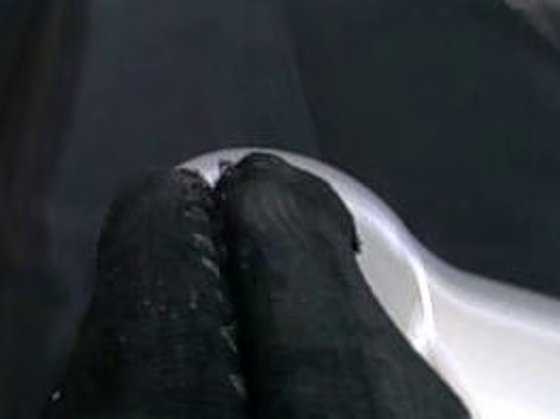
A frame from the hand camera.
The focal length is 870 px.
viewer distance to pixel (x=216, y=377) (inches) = 2.4
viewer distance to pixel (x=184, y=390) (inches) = 2.4
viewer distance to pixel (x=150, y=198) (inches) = 3.1
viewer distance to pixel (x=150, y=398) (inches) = 2.3
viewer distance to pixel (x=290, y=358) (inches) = 2.5
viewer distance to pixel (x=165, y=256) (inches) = 2.8
